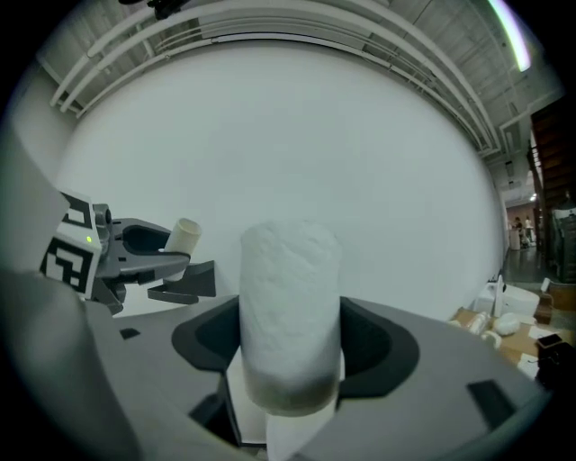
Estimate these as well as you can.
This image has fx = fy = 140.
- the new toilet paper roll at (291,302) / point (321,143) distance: 46.5 cm
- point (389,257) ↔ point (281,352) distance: 44.6 cm
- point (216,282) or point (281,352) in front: point (281,352)
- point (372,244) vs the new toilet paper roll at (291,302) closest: the new toilet paper roll at (291,302)
